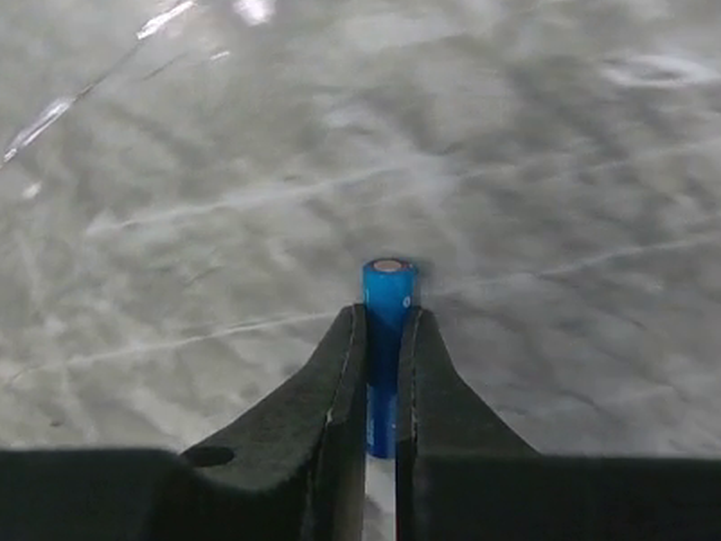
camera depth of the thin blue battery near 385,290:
14.4 cm
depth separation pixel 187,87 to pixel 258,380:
2.5 cm
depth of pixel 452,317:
15.2 cm
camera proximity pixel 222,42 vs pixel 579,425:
pixel 222,42
